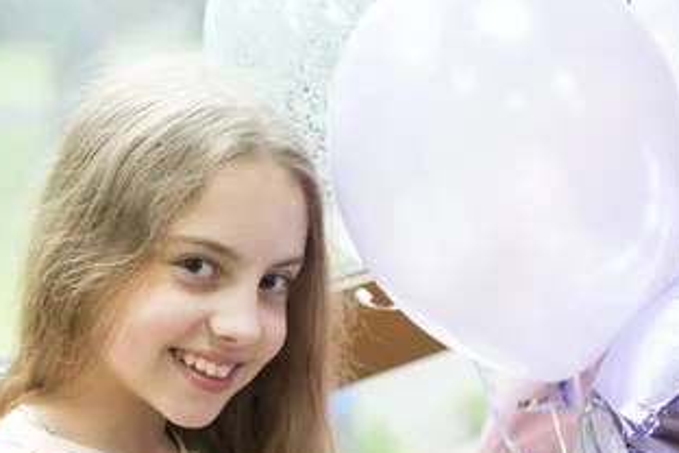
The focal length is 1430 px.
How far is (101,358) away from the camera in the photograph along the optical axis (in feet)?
3.76

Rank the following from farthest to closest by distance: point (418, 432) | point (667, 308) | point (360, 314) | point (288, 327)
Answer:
1. point (418, 432)
2. point (360, 314)
3. point (288, 327)
4. point (667, 308)

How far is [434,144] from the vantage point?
1.16 m

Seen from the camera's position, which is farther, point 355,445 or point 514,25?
point 355,445

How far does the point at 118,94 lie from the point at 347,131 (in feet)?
0.64

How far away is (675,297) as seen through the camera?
1042 mm

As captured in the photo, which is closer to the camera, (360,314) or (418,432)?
(360,314)

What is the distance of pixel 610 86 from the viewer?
3.83 ft

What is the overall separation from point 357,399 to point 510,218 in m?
1.02

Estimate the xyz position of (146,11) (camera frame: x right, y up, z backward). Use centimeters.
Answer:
(-23, 26, -173)

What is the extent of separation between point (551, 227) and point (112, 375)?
38 centimetres

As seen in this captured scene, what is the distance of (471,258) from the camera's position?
3.81 ft

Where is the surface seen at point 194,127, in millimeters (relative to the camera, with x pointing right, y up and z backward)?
(-116, 79, -1141)

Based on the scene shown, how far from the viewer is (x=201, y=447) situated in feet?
4.33

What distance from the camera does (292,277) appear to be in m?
1.19

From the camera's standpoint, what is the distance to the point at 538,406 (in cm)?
150

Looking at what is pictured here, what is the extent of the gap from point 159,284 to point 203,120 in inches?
5.5

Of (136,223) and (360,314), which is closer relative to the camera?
(136,223)

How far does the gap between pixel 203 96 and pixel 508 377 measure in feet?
1.67

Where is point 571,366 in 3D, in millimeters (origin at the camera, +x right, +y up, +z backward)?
(198, -121, -1236)

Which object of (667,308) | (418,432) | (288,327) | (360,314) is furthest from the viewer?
(418,432)

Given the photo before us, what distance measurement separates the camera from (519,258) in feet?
3.78

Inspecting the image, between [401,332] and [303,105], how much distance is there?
628 mm
